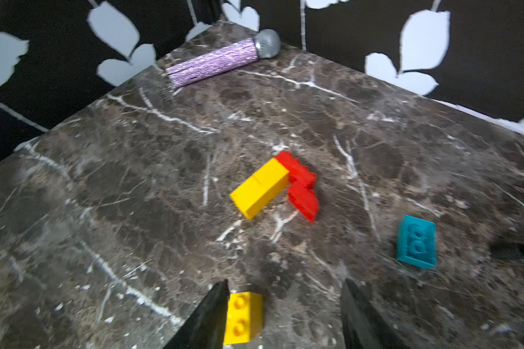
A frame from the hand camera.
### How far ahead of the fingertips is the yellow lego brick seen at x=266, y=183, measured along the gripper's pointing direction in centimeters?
17.0

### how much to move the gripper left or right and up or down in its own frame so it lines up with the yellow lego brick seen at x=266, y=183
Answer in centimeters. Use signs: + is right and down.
[-2.0, +3.8]

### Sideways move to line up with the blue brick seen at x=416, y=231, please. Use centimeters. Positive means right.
+15.8

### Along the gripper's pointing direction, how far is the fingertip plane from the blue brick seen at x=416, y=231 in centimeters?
12.1

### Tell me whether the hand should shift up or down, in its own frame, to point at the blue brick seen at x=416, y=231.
down

